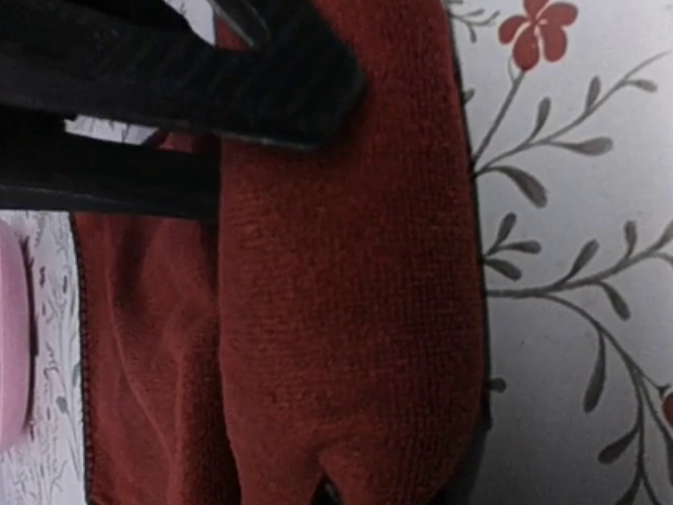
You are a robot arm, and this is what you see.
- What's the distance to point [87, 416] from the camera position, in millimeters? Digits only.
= 238
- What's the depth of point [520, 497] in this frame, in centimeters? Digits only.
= 9.3
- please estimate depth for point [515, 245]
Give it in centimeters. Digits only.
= 9.9
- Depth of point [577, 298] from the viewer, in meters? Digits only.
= 0.089
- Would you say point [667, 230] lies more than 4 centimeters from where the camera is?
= Yep.
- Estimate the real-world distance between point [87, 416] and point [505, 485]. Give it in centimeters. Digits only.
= 21.1
